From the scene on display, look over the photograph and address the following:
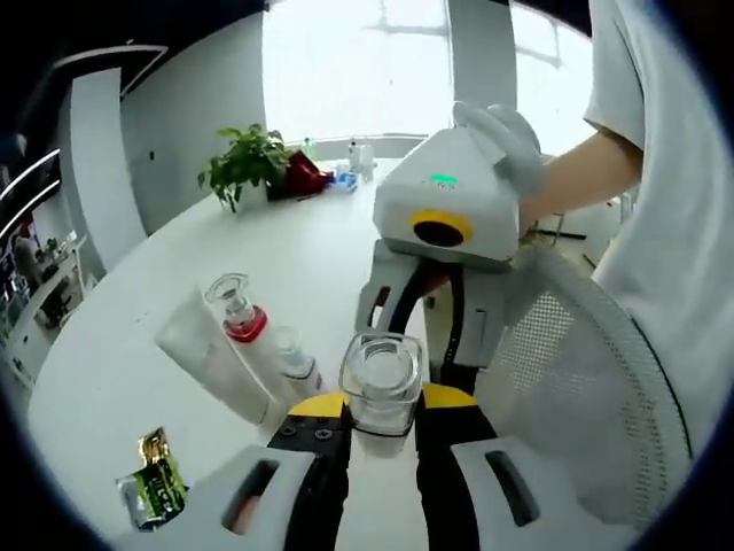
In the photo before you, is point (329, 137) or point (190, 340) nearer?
point (190, 340)

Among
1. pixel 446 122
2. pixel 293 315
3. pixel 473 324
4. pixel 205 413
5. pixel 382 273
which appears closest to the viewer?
pixel 473 324

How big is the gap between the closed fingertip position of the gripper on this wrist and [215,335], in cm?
12.9

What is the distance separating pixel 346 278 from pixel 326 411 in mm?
388

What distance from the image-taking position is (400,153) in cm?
205.4

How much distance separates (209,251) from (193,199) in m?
2.51

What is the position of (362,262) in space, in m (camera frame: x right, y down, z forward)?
(-0.019, -0.028, 0.512)

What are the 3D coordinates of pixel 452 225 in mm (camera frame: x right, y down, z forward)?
(32, -20, 91)

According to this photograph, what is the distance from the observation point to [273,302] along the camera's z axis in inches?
16.34

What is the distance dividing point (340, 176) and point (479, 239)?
0.94m

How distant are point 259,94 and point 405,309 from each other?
260.2 cm

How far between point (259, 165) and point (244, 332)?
29.23 inches

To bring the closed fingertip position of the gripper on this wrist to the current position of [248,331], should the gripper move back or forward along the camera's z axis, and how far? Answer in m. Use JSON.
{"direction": "forward", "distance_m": 0.067}

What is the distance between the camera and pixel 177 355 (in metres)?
0.12

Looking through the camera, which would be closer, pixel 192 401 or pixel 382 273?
pixel 382 273

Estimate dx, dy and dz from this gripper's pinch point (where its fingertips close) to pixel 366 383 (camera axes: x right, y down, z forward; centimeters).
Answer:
(0.1, -1.4, -4.8)

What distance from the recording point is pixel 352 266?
500 millimetres

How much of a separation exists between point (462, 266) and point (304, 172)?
921 millimetres

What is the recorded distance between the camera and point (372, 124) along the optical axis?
6.438 feet

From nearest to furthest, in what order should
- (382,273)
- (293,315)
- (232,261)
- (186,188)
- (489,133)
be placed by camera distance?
(489,133), (382,273), (293,315), (232,261), (186,188)

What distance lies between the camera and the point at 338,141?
2.04 metres

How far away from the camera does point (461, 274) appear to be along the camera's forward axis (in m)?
0.14

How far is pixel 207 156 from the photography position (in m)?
1.99

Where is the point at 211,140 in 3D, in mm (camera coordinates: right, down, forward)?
(-1727, -1450, 1891)

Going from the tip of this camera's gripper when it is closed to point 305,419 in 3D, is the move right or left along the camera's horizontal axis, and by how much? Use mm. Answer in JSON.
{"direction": "left", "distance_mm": 23}

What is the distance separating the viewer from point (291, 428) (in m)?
0.07
